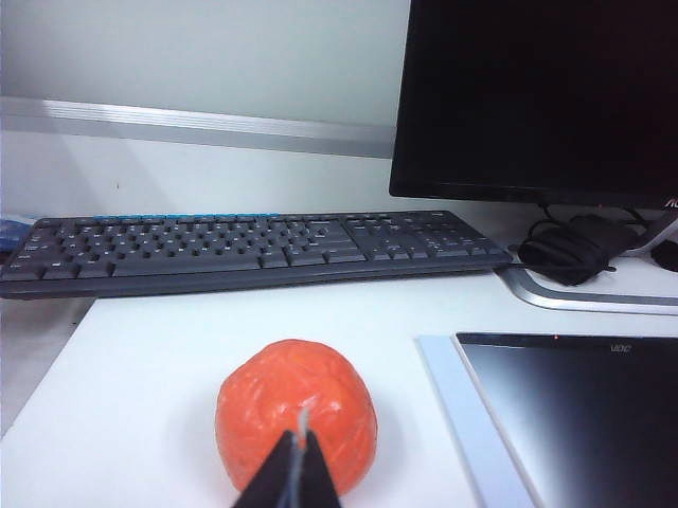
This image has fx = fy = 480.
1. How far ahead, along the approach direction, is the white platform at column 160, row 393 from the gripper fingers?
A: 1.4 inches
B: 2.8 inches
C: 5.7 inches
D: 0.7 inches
C
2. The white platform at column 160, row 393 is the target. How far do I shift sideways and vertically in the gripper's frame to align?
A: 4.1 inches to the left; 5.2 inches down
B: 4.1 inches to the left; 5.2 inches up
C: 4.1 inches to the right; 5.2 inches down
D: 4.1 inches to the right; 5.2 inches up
A
